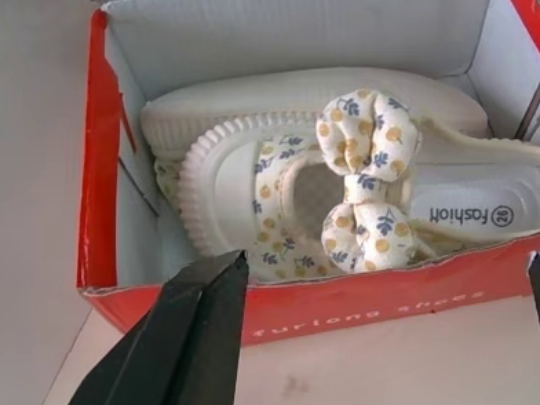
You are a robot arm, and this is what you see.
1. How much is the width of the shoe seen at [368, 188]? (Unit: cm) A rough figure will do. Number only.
6
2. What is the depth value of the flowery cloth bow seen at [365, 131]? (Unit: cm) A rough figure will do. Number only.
18
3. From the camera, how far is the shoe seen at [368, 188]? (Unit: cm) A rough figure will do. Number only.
18
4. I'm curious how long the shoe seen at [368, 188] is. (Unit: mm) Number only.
144
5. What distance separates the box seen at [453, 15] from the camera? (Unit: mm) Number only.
267
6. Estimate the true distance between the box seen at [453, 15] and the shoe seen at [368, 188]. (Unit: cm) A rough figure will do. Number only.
13
